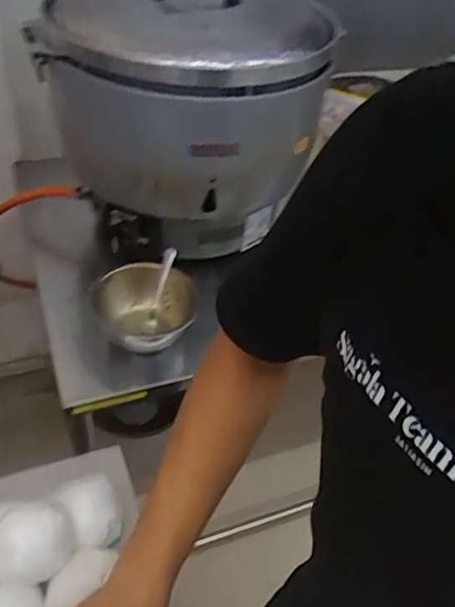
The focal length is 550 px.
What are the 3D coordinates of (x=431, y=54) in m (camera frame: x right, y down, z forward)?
(0.493, -0.602, 1.335)

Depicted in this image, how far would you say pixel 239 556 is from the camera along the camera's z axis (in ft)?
4.808

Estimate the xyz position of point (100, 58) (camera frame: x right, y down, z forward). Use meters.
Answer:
(-0.168, -0.324, 0.723)

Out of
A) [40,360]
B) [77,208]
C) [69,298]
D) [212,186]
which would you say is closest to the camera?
[212,186]

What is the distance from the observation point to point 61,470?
0.738 metres

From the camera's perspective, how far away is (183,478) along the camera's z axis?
0.484 meters

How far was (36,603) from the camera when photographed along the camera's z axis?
580mm

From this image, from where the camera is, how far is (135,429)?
141.8 centimetres

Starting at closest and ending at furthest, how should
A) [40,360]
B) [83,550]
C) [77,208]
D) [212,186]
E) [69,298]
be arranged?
[83,550], [212,186], [69,298], [77,208], [40,360]

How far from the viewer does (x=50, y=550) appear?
590 mm

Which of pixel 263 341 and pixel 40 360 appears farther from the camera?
pixel 40 360

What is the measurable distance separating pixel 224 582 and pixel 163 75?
1237 mm

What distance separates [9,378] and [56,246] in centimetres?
70.4

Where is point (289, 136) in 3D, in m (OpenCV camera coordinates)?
(0.094, -0.255, 0.839)

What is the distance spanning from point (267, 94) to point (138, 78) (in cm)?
17.3

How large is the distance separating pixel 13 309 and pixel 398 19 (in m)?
1.240

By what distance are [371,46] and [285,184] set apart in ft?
1.648

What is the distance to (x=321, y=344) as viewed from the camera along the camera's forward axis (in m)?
0.470

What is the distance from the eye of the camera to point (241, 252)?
103.4 centimetres

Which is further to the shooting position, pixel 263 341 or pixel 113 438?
pixel 113 438

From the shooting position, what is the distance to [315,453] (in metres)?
1.616

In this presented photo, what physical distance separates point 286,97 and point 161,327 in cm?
40.7

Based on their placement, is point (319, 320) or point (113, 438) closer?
point (319, 320)
